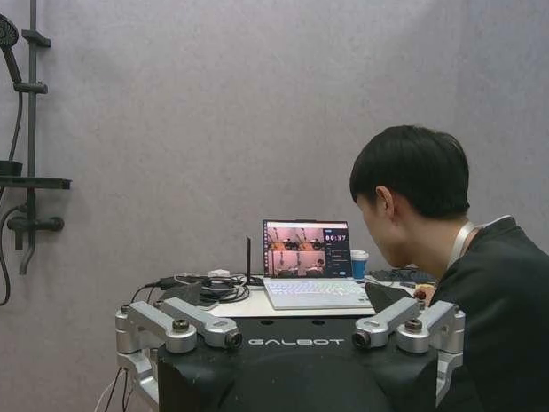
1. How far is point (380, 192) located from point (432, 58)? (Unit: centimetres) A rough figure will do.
133 centimetres
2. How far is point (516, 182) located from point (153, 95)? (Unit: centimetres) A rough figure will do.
147 centimetres
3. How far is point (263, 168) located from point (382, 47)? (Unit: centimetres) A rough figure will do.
78 centimetres
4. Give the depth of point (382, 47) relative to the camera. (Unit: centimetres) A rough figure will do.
160 centimetres
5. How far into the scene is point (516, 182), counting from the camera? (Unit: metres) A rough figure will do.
1.31 metres
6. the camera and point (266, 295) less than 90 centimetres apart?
no
